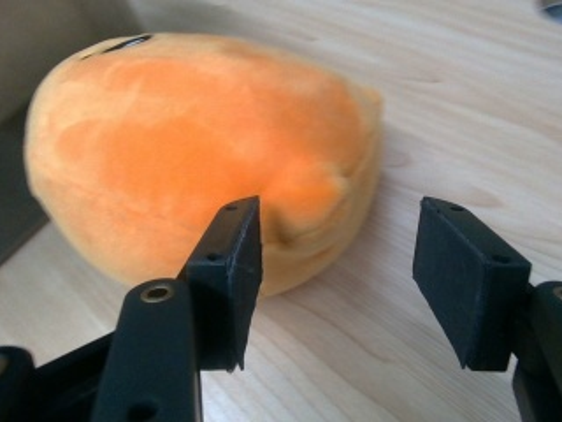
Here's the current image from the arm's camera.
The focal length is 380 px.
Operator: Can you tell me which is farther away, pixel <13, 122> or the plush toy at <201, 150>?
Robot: pixel <13, 122>
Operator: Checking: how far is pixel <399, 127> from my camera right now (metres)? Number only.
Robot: 0.221
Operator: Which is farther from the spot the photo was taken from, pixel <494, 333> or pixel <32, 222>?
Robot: pixel <32, 222>
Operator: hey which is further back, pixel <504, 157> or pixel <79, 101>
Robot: pixel <504, 157>
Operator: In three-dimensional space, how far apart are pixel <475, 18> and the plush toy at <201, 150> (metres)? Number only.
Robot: 0.222
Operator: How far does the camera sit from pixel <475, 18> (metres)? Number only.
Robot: 0.252
